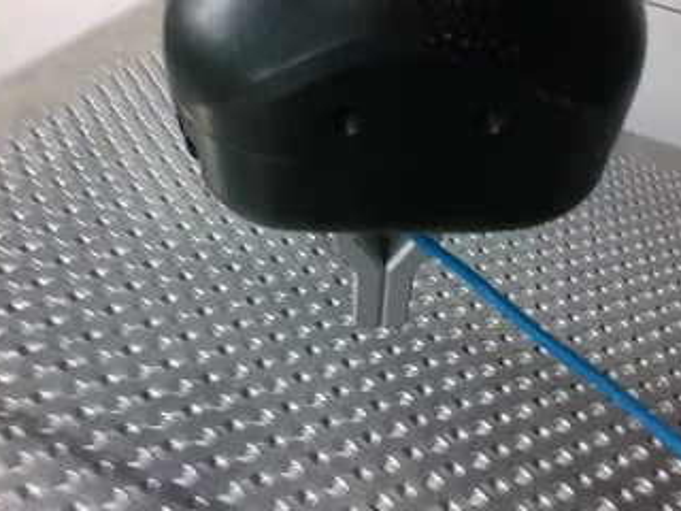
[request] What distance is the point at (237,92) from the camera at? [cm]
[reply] Roughly 7.8 centimeters.
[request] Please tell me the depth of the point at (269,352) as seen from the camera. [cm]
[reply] That's 32.5 centimeters.
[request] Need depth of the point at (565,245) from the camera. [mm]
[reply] Approximately 464 millimeters.
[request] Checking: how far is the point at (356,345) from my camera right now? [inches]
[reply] Maybe 13.4 inches.
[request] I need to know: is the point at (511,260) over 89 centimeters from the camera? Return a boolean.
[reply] False
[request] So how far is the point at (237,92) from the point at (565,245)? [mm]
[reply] Somewhere around 422 millimeters.
